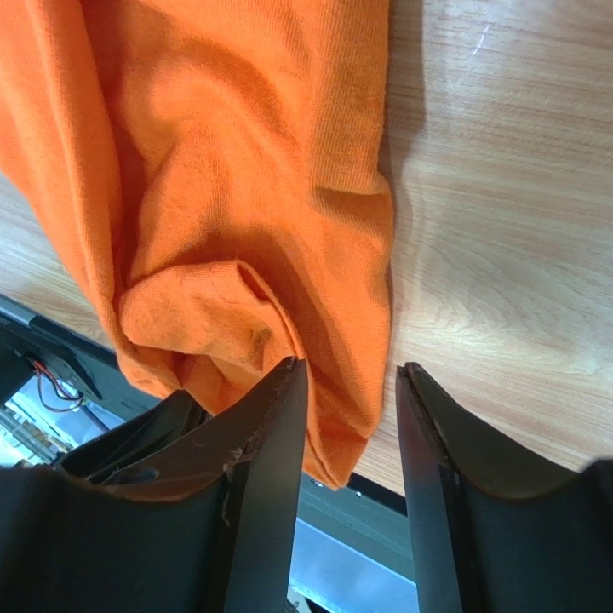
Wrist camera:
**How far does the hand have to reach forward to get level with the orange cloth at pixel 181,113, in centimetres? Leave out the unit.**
5.3

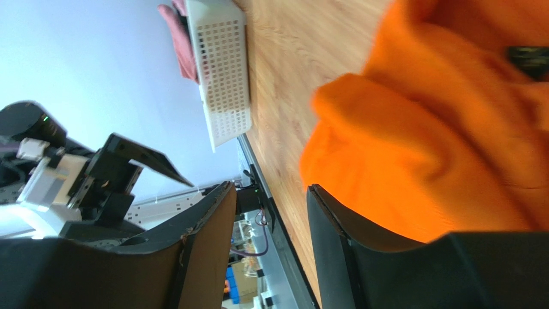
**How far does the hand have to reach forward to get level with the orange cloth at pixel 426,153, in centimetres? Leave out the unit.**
1.3

